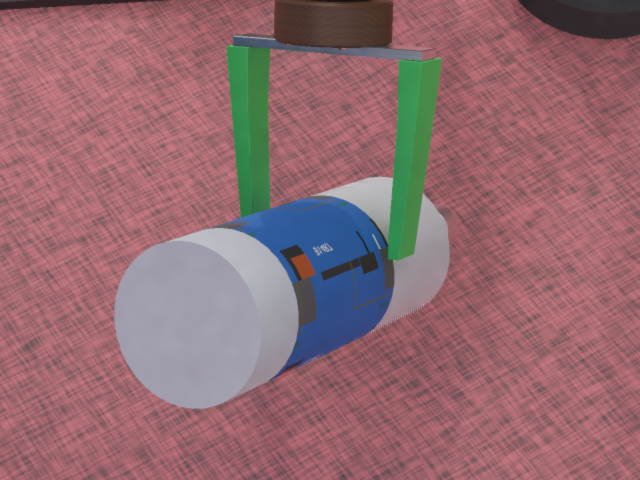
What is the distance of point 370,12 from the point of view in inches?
42.14

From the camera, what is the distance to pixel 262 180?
1140mm

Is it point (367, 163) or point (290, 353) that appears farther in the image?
point (367, 163)

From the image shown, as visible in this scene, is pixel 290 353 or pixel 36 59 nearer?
pixel 290 353

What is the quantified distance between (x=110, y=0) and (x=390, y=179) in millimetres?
347

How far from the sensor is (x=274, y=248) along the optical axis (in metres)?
1.013

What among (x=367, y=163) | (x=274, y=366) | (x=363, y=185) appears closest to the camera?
(x=274, y=366)

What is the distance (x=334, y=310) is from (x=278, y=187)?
0.300 meters

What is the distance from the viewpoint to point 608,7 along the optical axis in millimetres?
1405

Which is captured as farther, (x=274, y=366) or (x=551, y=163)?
(x=551, y=163)

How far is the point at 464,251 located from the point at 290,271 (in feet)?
1.035

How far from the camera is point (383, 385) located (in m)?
1.234

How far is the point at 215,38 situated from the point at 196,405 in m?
0.478

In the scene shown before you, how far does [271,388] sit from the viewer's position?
1229 millimetres

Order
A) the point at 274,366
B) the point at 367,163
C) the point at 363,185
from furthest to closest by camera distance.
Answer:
the point at 367,163 > the point at 363,185 > the point at 274,366

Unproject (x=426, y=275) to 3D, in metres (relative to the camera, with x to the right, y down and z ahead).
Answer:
(0.063, 0.021, 1.148)

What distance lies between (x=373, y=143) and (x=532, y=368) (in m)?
0.213

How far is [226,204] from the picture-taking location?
1.320 m

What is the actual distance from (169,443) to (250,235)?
0.768ft

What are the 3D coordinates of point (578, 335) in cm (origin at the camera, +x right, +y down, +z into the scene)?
(16.9, 6.2, 126.4)

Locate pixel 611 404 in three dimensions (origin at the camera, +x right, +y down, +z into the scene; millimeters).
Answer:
(185, 105, 1232)

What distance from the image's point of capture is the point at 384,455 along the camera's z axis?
3.942 ft

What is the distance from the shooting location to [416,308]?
3.841 feet
